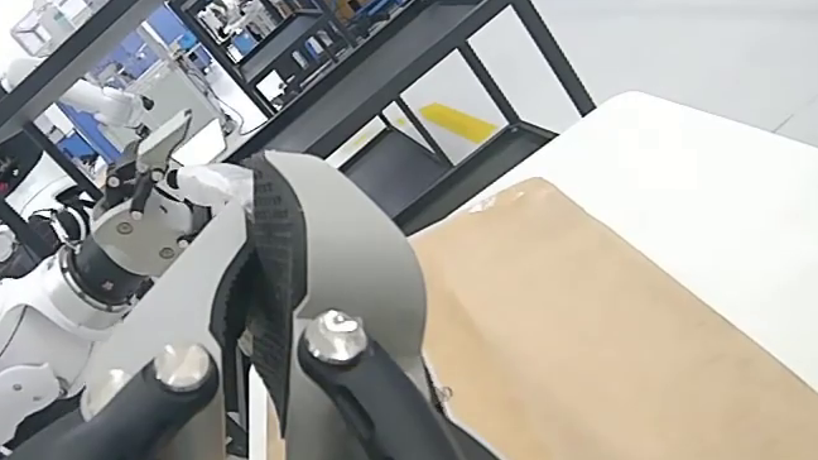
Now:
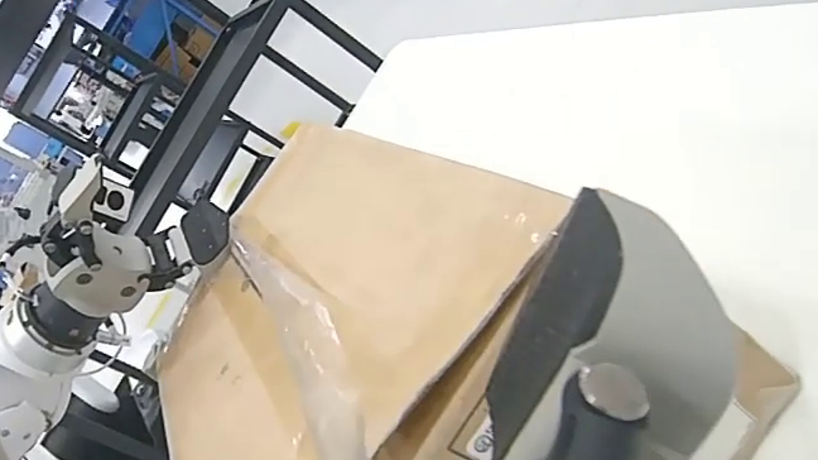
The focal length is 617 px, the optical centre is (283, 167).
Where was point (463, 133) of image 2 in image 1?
[697, 249]
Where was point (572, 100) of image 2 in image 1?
out of view
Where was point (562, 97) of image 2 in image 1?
out of view
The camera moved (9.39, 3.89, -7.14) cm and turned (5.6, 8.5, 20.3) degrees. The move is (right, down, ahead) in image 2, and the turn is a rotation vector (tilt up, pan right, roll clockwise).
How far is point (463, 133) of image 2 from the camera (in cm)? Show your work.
Match in image 1: (697, 249)
Lens distortion: too large to triangulate
Estimated depth: about 60.3 cm
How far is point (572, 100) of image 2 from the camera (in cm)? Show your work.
Match in image 1: out of view, so can't triangulate
Estimated depth: about 49.8 cm
